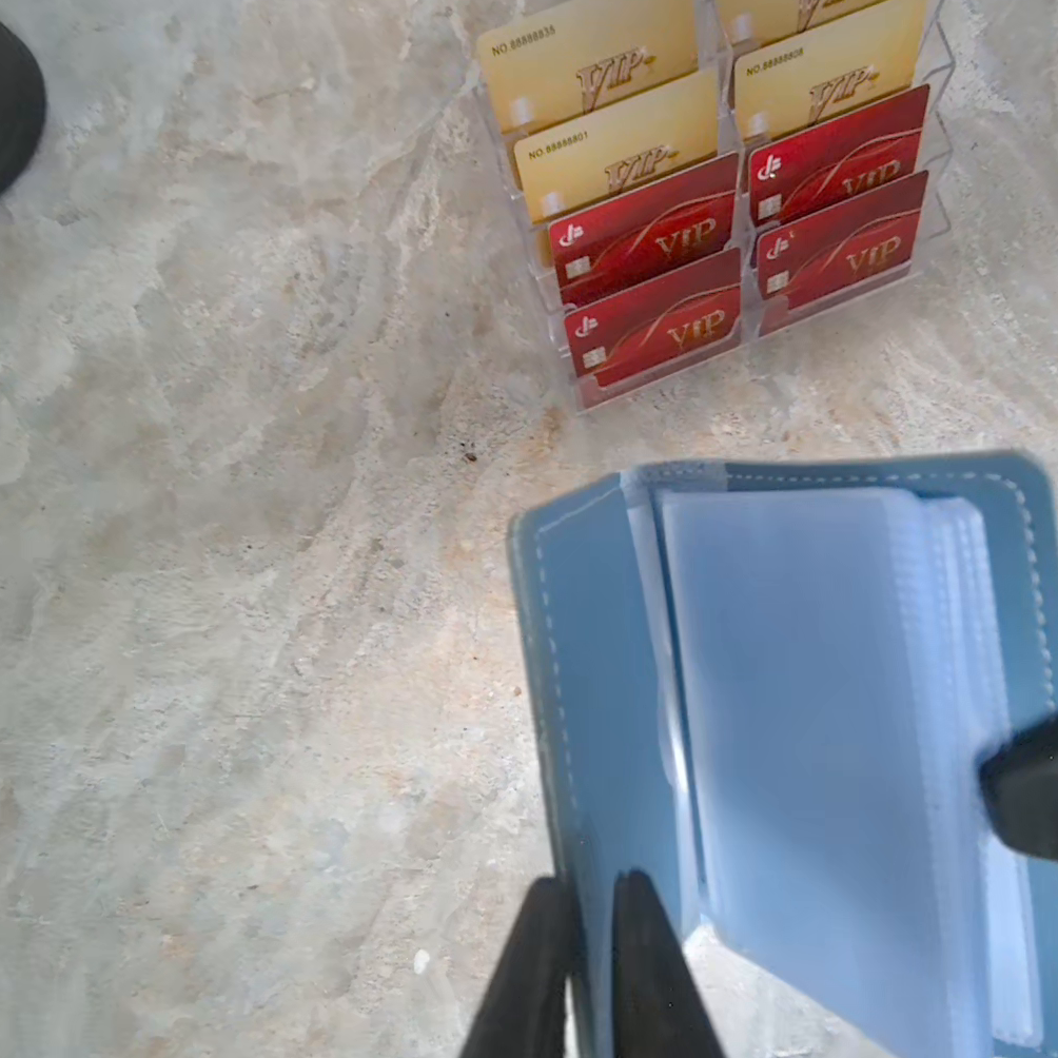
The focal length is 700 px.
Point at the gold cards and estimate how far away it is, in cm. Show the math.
Position in the image: (598, 52)
Endpoints: (487, 90), (695, 13)
Apparent span = sqrt((695 - 487)^2 + (90 - 13)^2) = 222 px
Actual span ≈ 8.7 cm
Distance = focal length * actual span / apparent span = 700 * 8.7 / 222 = 27.4 cm
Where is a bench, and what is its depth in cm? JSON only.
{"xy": [160, 600], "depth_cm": 34.1}
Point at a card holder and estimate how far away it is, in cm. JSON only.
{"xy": [587, 687], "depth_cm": 10.9}
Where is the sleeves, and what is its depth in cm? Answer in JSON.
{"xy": [805, 708], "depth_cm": 11.7}
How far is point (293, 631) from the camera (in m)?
0.339
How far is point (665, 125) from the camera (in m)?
0.289
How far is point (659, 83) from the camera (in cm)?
28.8
